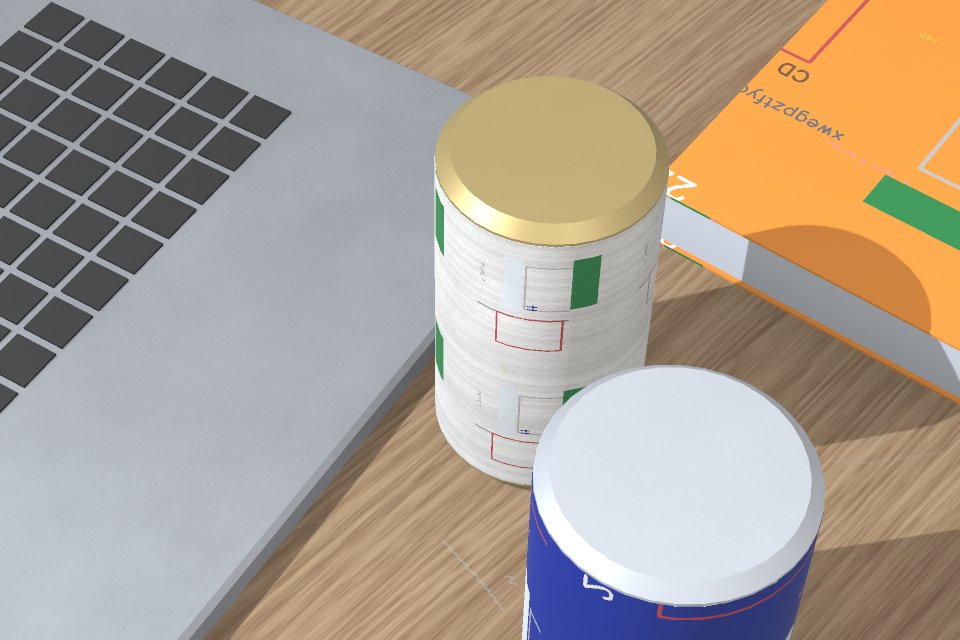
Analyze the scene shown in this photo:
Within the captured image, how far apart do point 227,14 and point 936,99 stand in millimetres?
265

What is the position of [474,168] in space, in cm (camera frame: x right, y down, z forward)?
(-0.2, -4.2, 54.7)

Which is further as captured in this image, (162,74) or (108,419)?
(162,74)

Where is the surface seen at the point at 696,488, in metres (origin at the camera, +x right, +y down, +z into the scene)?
(0.054, 0.042, 0.494)

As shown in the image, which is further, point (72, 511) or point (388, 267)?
point (388, 267)

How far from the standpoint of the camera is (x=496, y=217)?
0.537 m

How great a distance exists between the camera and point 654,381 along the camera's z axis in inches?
20.28

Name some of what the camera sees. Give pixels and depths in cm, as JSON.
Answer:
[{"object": "can", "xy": [540, 259], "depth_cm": 53.9}]

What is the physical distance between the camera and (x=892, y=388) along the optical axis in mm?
655

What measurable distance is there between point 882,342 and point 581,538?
0.690ft

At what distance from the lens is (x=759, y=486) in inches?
19.46

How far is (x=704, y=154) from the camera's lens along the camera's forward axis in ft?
2.255

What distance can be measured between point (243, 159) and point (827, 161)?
8.06 inches

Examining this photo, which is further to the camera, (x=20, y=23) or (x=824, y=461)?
(x=20, y=23)

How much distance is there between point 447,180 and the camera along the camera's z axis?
1.795 feet

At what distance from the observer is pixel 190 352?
0.644 m

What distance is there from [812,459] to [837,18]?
0.279 metres

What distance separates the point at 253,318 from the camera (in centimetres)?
65.4
